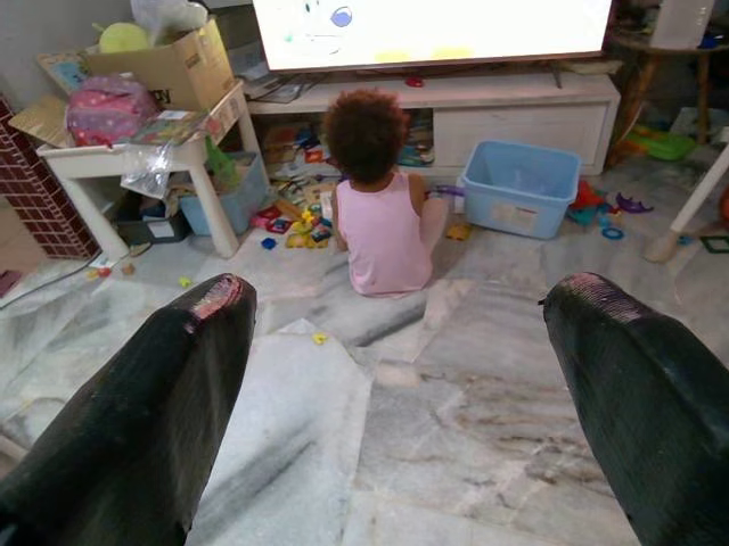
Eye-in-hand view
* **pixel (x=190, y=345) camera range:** 69 mm
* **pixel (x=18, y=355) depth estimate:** 1242 mm
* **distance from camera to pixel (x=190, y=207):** 1469 mm
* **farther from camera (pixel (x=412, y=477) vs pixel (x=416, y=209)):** pixel (x=416, y=209)
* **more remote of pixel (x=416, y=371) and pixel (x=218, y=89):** pixel (x=218, y=89)
